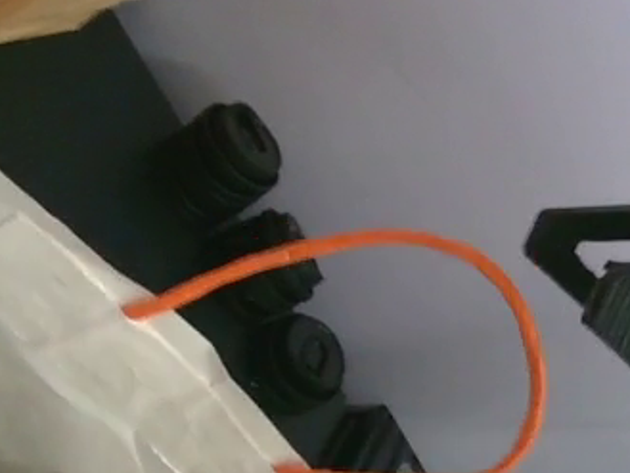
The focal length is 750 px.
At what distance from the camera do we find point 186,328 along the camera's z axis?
0.732 feet

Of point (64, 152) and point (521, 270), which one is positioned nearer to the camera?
point (64, 152)

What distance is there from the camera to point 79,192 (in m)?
0.584

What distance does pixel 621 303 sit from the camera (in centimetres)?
16.3

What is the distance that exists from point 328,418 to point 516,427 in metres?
0.202

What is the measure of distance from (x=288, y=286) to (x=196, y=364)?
42.0 cm

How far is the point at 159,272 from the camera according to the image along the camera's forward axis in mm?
621

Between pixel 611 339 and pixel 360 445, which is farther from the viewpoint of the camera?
pixel 360 445

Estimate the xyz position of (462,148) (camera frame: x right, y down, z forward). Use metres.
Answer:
(0.136, -0.081, 0.691)

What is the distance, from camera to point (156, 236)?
0.635 m

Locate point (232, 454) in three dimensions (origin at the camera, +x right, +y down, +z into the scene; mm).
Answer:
(-27, 71, 243)

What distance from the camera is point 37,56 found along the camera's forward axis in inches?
23.67

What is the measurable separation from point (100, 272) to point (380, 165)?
53.4cm

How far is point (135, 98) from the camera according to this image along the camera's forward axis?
0.680m

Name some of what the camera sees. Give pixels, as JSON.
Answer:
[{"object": "orange handle", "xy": [537, 366]}]

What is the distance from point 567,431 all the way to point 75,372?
0.642 m

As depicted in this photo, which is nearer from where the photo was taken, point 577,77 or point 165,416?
point 165,416

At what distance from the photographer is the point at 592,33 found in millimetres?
619
